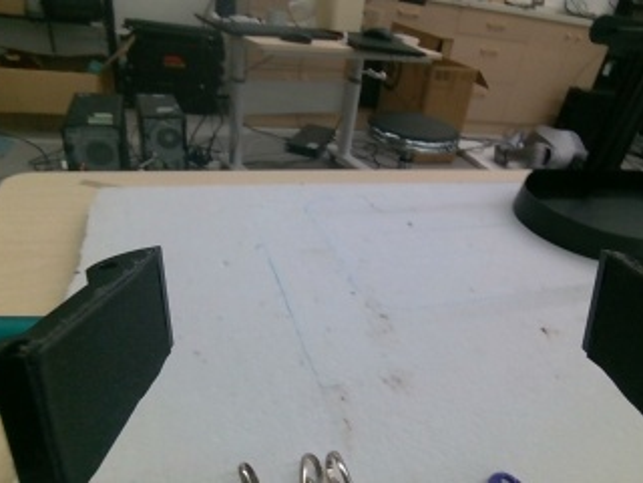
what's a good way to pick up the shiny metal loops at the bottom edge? pinch one loop gently and lift slowly
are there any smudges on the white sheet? yes, a few brownish ones
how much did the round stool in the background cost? can't tell from a photo
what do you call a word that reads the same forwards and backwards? a word like that is called a palindrome.
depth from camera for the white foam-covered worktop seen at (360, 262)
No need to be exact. 34cm
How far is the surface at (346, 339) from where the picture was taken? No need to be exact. 26cm
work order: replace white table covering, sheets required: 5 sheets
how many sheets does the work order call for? the work order calls for 5 sheets.
